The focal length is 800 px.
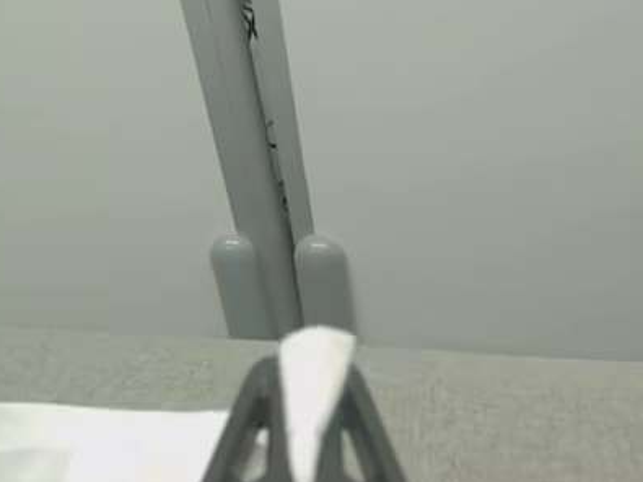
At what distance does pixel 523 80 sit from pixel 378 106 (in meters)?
0.092

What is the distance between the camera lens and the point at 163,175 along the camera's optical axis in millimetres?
600

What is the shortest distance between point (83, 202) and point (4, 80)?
4.11 inches

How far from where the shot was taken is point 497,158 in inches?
20.86

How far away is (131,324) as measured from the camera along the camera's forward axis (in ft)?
2.257

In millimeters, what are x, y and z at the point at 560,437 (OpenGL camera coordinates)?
(82, -67, -268)

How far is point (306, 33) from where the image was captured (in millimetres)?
518

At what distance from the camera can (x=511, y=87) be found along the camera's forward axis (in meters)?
0.503

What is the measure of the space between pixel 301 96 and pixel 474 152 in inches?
4.70

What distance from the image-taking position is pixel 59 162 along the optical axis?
0.615 metres

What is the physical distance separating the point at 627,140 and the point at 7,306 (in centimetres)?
53.3

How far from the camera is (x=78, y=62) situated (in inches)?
22.29

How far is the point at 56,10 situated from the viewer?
55.0 cm

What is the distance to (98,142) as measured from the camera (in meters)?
0.598

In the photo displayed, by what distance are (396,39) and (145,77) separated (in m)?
0.176

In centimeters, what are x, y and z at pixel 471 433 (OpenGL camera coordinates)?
(5.2, -6.7, -27.3)

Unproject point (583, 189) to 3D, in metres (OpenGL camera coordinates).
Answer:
(0.170, 0.033, -0.525)

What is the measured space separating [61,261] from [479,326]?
0.348 meters
